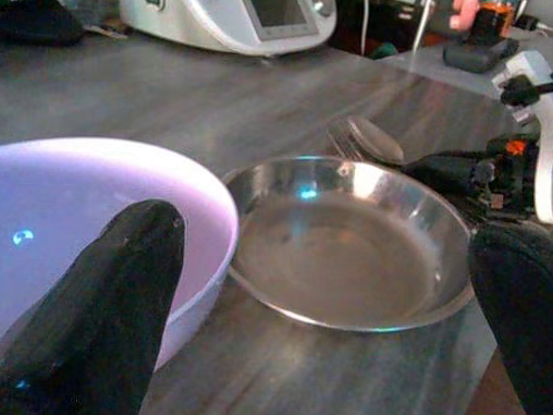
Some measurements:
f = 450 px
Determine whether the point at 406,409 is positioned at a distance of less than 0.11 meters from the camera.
no

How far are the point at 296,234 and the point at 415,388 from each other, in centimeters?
about 11.0 centimeters

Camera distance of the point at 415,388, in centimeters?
about 19.9 centimeters

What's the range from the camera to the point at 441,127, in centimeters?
about 46.5 centimeters

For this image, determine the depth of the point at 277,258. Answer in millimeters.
about 255 millimeters

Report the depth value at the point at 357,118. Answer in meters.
about 0.458 meters

